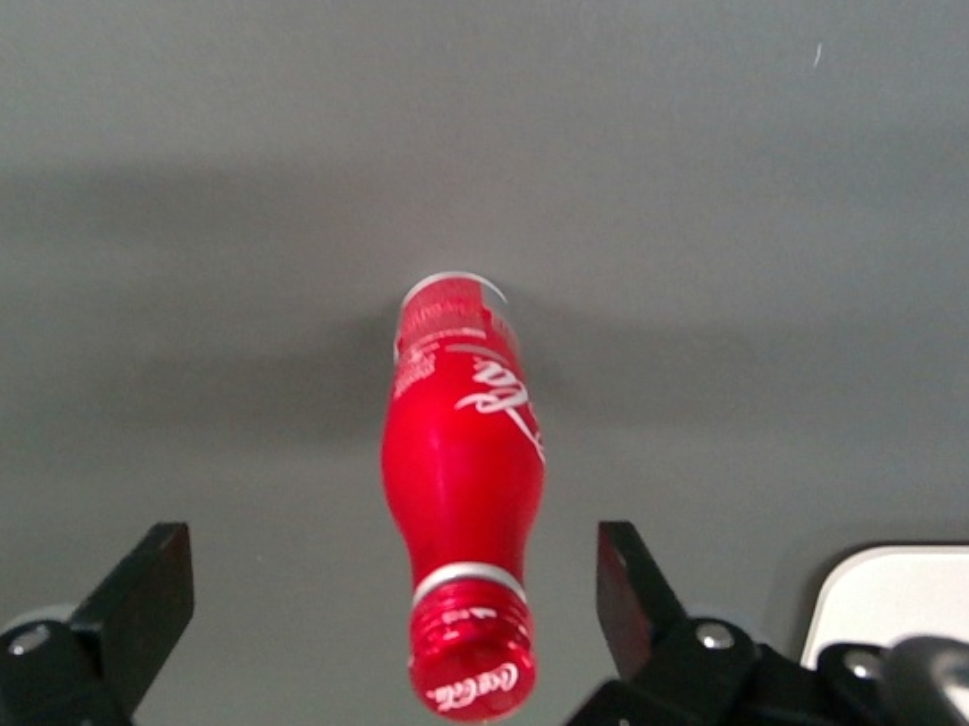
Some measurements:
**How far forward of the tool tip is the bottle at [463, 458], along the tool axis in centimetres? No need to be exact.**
Roughly 2 cm ahead of the tips.

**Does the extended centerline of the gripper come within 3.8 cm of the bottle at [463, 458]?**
yes

